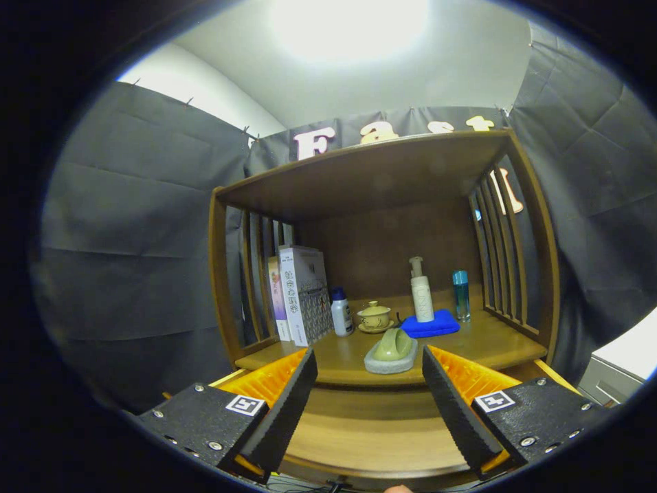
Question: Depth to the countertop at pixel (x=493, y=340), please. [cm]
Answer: It's 28.7 centimeters away.

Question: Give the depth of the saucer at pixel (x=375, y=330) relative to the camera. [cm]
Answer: I'd say 48.2 centimeters.

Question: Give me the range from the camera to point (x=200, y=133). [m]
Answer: Somewhere near 1.017 meters.

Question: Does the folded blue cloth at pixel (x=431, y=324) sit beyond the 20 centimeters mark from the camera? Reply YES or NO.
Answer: YES

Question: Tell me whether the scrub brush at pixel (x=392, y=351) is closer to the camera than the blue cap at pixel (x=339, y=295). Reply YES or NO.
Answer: YES

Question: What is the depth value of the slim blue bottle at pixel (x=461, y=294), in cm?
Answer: The camera is 45.2 centimeters from the slim blue bottle at pixel (x=461, y=294).

